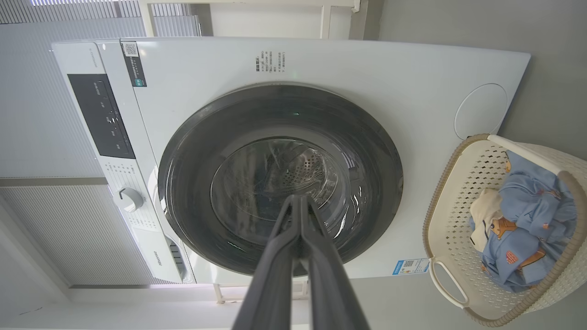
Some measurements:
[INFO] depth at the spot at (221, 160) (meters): 0.411
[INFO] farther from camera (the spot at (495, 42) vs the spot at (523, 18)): spot at (495, 42)
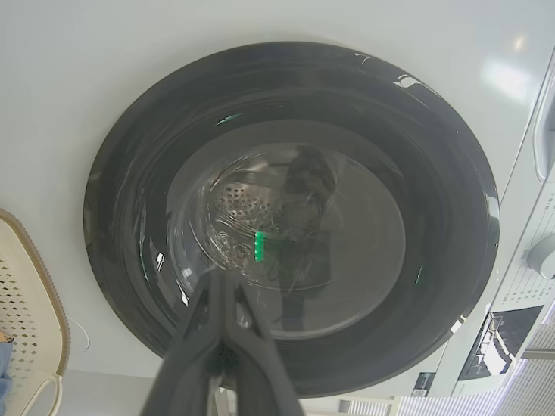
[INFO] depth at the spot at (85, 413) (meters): 0.779
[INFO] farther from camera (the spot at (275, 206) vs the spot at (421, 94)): spot at (275, 206)
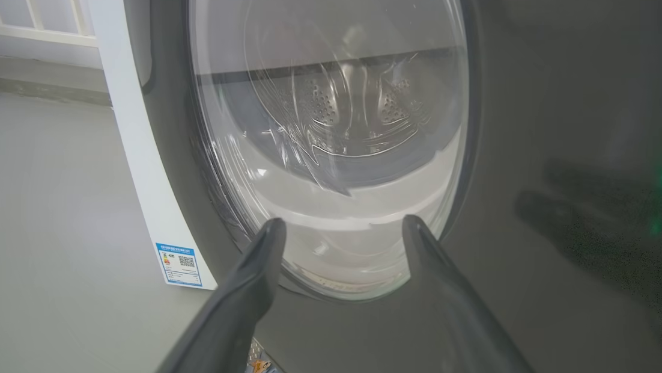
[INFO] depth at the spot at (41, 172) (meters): 0.822
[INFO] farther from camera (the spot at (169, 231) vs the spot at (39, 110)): spot at (39, 110)
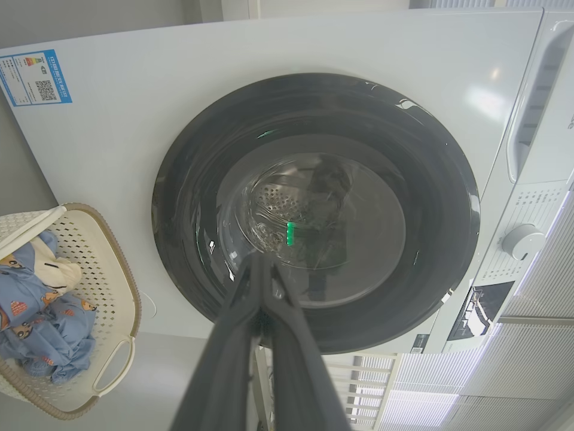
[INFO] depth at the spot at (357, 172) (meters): 0.418
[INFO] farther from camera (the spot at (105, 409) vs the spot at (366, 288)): spot at (105, 409)
